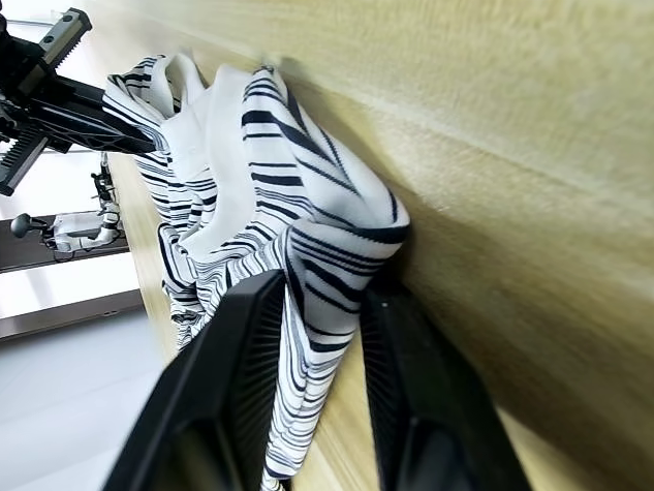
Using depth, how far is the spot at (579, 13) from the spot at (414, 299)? 5.5 cm
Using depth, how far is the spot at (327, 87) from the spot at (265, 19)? 4.4 cm
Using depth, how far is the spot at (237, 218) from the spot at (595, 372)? 12.6 cm
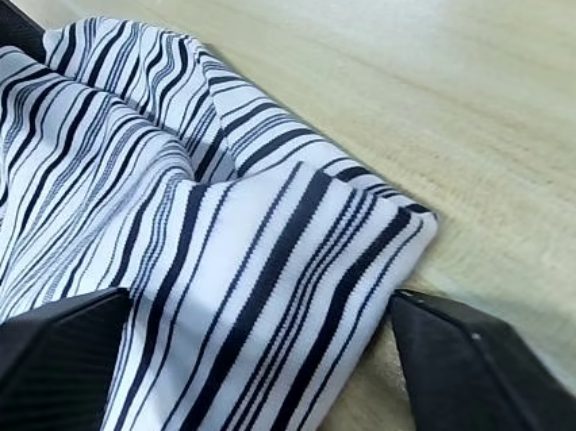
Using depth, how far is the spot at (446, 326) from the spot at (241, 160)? 7.3 cm
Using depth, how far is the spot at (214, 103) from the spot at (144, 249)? 5.4 cm
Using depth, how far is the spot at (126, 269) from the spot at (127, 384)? 3.2 cm
